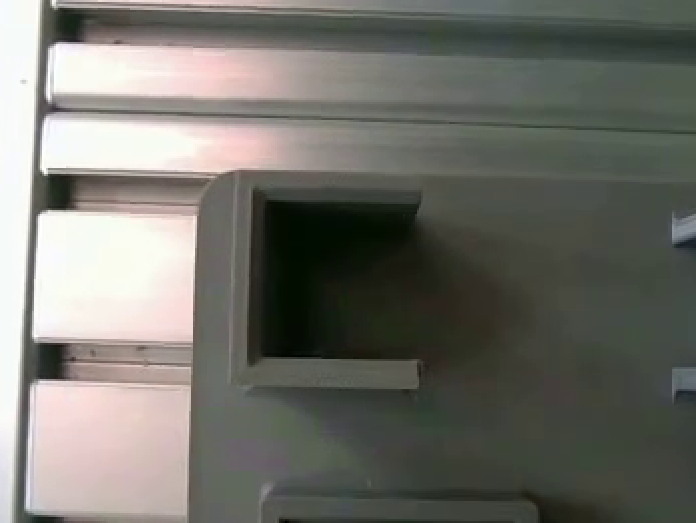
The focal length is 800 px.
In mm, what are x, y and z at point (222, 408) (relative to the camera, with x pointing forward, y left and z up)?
(175, 28, -33)

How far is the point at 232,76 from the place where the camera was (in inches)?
7.55

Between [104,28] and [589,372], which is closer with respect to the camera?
[589,372]

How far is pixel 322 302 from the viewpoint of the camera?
17.8 cm

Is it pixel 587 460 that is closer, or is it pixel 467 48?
pixel 587 460

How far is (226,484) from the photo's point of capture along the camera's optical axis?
17.2 cm

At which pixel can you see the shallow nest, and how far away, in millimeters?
[399, 518], 160 millimeters

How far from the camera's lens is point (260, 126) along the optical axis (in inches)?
7.48

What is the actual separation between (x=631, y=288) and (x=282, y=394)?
3.23 inches

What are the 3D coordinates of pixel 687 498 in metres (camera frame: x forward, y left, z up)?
(0.173, -0.076, -0.053)

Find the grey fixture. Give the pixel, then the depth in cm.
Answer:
[631,490], 17.3 cm

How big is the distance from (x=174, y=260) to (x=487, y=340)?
0.07 m

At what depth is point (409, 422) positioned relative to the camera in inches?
6.87

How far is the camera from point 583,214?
0.592ft

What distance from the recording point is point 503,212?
7.11 inches

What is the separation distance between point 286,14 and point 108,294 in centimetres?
7.8

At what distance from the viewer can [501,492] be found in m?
0.17
